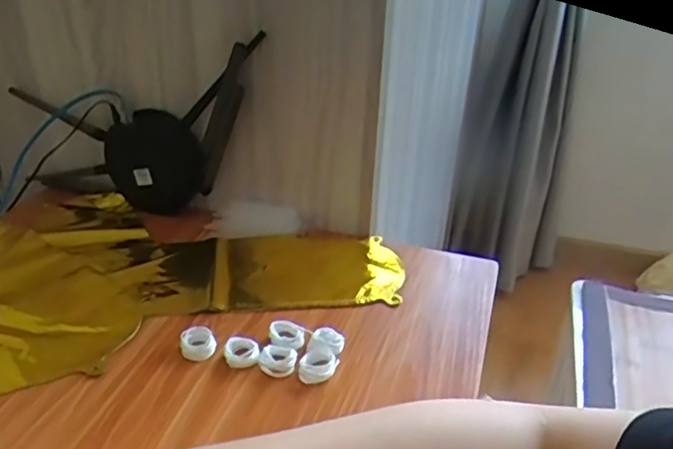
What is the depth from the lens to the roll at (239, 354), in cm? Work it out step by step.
Edges: (223, 351), (259, 351)
Actual size parallel to the image plane ≈ 3.0 cm
Apparent size = 259 - 223 = 36 px
Focal length ≈ 610 px
Distance from the camera = focal length × actual size / apparent size = 610 × 3.0 / 36 = 50.8 cm
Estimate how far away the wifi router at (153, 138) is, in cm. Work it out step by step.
Edges: (11, 93), (266, 34)
Actual size parallel to the image plane ≈ 29.6 cm
Apparent size = √((266 - 11)² + (93 - 34)²) = 262 px
Distance from the camera = focal length × actual size / apparent size = 610 × 29.6 / 262 = 68.9 cm
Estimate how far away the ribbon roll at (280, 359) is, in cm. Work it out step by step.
Edges: (258, 360), (297, 360)
Actual size parallel to the image plane ≈ 3.2 cm
Apparent size = 297 - 258 = 39 px
Distance from the camera = focal length × actual size / apparent size = 610 × 3.2 / 39 = 50.1 cm
